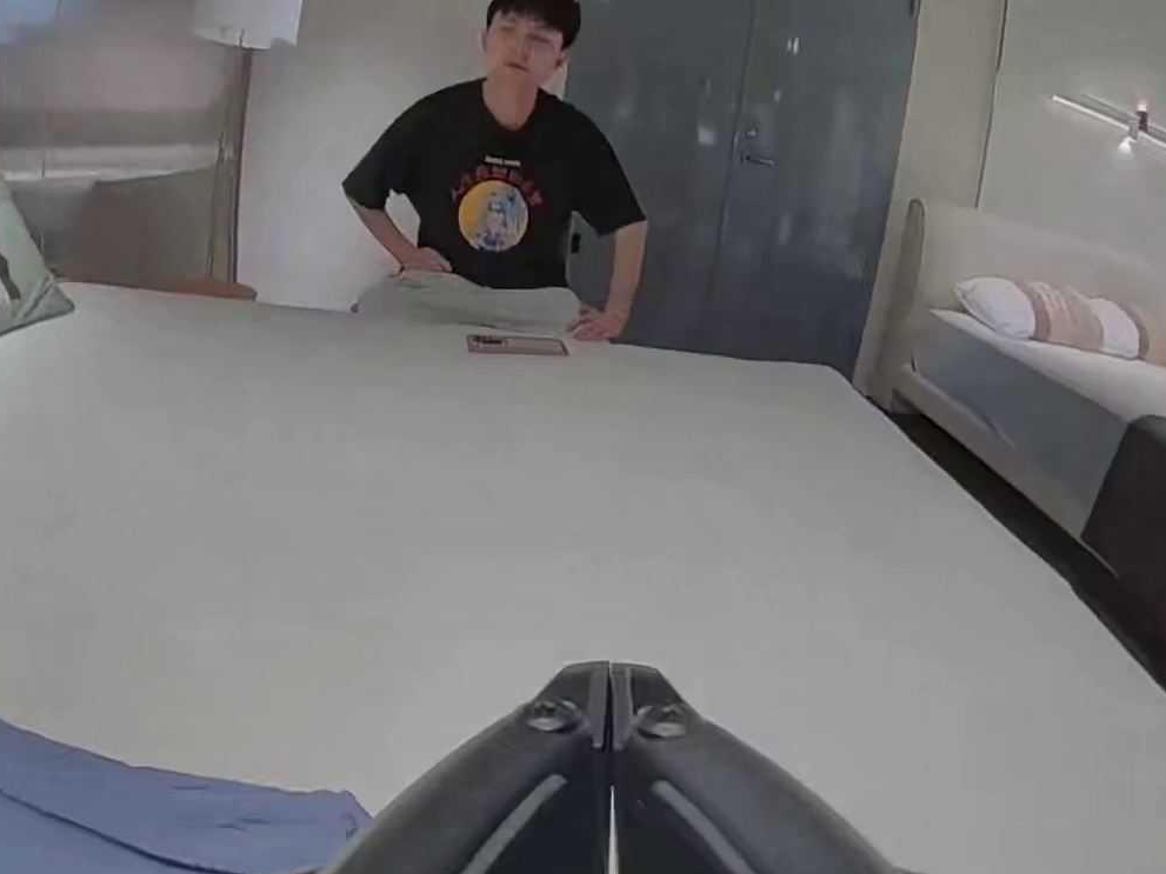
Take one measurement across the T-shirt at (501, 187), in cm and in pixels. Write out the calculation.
Actual size ≈ 45.4 cm
Edge pixels: (449, 264), (562, 100)
Size in pixels = sqrt((562 - 449)^2 + (264 - 100)^2) = 199 px
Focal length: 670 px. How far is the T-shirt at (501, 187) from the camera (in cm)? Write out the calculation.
Depth = focal length * actual size / size in pixels = 670 * 45.4 / 199 = 152.9 cm
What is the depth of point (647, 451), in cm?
75.8
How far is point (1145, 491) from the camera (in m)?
1.275
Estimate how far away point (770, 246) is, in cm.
276.5
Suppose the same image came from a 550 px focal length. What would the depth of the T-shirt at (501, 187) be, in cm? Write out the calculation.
Depth = focal length * actual size / size in pixels = 550 * 45.4 / 199 = 125.5 cm
